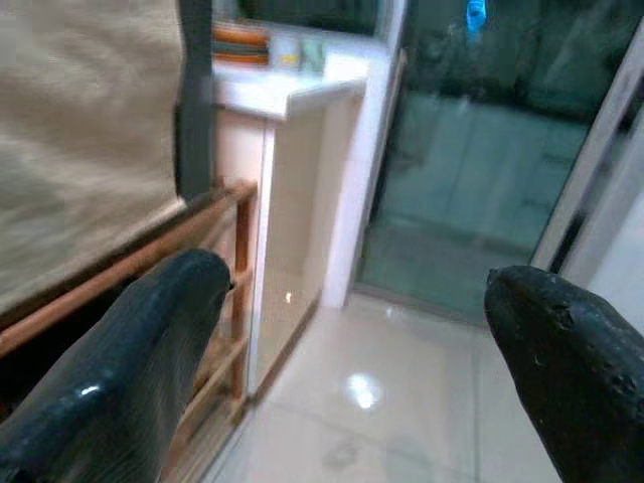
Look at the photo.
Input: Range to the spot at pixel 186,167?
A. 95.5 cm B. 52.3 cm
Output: B
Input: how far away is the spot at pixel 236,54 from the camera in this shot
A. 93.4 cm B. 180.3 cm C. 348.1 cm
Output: A
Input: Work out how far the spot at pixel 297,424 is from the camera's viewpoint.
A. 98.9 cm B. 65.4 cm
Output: A
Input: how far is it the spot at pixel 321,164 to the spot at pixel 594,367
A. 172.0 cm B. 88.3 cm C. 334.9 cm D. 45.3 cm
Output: B
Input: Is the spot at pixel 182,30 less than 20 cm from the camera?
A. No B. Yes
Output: A
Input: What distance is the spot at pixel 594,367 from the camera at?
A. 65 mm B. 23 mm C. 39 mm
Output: A
